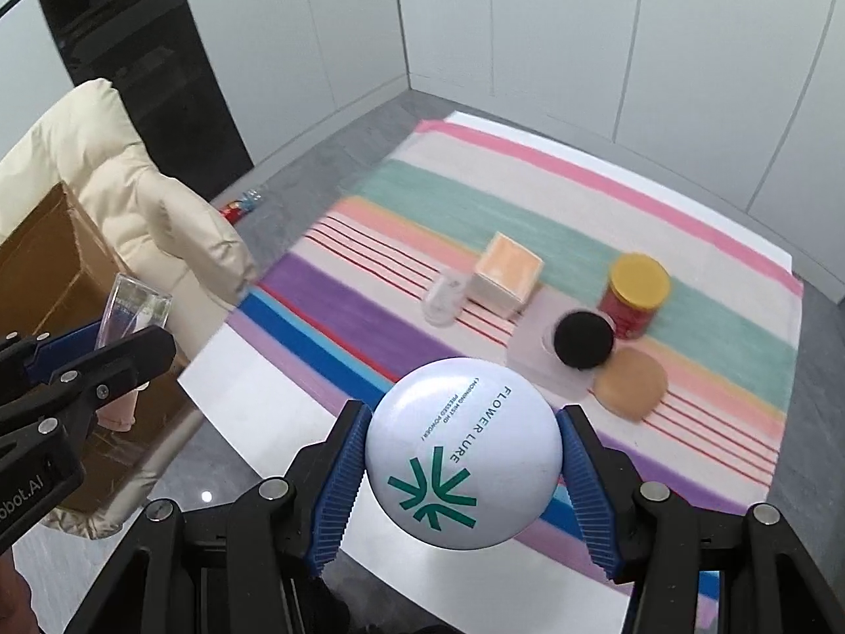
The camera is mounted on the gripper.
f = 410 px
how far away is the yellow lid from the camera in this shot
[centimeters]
31.3 centimetres.
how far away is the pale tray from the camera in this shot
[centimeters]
32.7 centimetres.
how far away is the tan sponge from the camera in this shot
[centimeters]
31.6 centimetres.
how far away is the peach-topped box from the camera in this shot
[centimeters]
34.4 centimetres.
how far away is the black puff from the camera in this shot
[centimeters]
31.8 centimetres.
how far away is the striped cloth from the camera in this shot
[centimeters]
42.5 centimetres.
